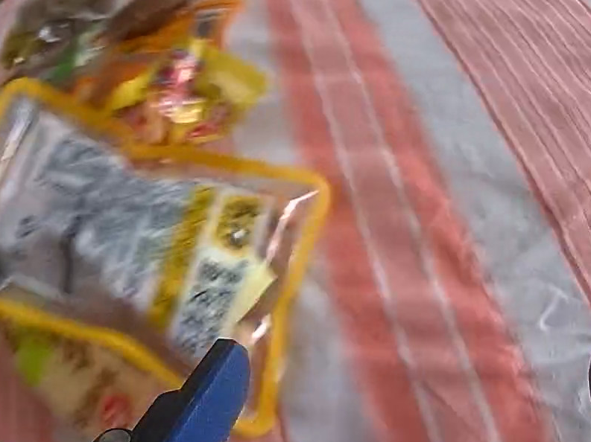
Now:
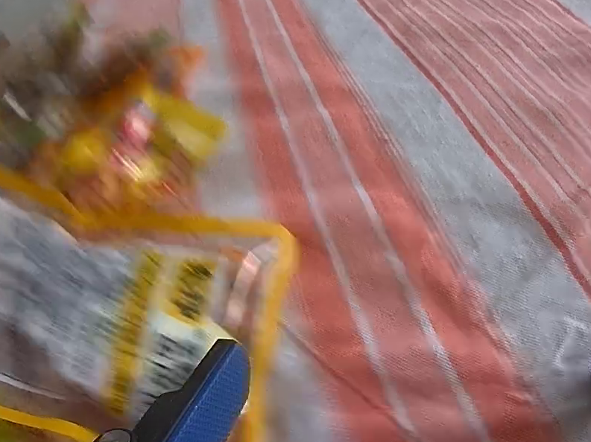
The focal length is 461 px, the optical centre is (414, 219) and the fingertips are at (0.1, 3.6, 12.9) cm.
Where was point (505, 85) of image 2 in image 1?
[525, 75]
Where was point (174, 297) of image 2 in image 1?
[221, 229]
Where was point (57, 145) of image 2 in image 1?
[96, 77]
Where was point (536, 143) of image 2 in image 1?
[546, 132]
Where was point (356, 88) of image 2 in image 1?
[389, 59]
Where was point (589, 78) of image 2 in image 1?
out of view
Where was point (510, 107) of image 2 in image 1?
[527, 96]
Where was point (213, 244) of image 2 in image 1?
[256, 186]
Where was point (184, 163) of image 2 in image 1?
[225, 109]
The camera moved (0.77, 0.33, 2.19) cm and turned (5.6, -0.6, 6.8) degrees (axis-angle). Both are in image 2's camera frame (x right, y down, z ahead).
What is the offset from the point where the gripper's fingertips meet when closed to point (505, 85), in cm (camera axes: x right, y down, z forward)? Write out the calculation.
In image 1: (525, 75)
Lens distortion: too large to triangulate
Depth by eye ≈ 17.8 cm
Right of the camera ≈ 3.7 cm
Down from the camera ≈ -5.4 cm
From the fingertips = (right, down, depth) - fingertips = (3.7, -5.4, 17.8) - (0.1, 3.6, 12.9) = (3.6, -9.0, 4.9) cm
Between the fingers? no
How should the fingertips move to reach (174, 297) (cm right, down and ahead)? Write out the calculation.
In image 1: (221, 229)
Lens distortion: too large to triangulate
Depth by eye ≈ 13.0 cm
Right of the camera ≈ -7.6 cm
Down from the camera ≈ 2.5 cm
From the fingertips = (right, down, depth) - fingertips = (-7.6, 2.5, 13.0) - (0.1, 3.6, 12.9) = (-7.7, -1.1, 0.1) cm
Between the fingers? no
